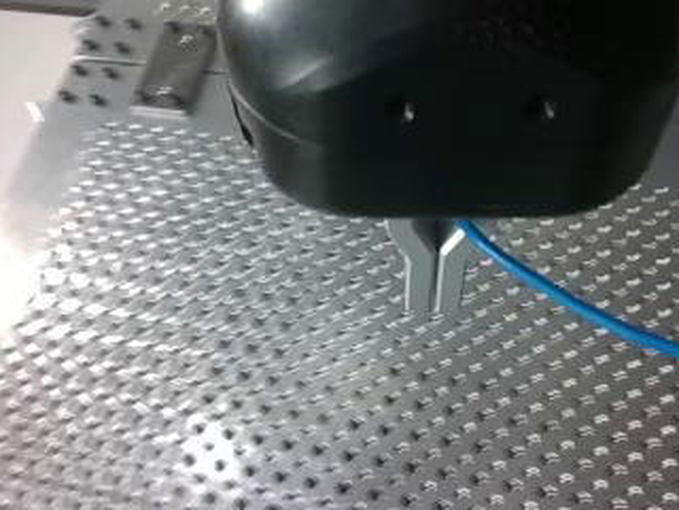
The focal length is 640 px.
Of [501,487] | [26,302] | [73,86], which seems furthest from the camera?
[73,86]

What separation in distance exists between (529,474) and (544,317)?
10.4cm

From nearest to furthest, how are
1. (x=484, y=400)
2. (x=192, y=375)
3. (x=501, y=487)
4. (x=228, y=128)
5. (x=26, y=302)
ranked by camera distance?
(x=501, y=487) < (x=484, y=400) < (x=192, y=375) < (x=26, y=302) < (x=228, y=128)

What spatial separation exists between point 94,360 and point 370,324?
19.2 centimetres

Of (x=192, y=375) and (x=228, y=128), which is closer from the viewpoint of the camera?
(x=192, y=375)

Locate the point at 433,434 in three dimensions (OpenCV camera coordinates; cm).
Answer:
(6.0, 11.4, 40.3)

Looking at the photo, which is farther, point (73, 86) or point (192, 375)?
point (73, 86)

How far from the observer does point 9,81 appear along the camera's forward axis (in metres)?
0.636

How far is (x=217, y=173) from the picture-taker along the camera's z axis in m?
0.521

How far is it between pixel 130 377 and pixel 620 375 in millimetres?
326

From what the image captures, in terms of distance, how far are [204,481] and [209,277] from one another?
14.4 cm

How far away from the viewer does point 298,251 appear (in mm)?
479

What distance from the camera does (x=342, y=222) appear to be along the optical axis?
19.16 inches

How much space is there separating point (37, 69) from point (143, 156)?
0.626ft

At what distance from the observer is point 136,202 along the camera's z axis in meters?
0.517

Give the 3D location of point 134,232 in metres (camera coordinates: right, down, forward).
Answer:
(-0.155, -0.017, 0.504)

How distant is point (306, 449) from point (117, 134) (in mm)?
310

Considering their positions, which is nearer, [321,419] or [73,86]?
[321,419]

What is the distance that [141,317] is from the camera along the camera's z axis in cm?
46.8

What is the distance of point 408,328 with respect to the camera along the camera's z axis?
0.438m

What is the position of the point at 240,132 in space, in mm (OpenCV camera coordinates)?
(-80, -100, 538)

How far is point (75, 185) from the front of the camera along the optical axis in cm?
53.1

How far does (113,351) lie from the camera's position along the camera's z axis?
458 mm
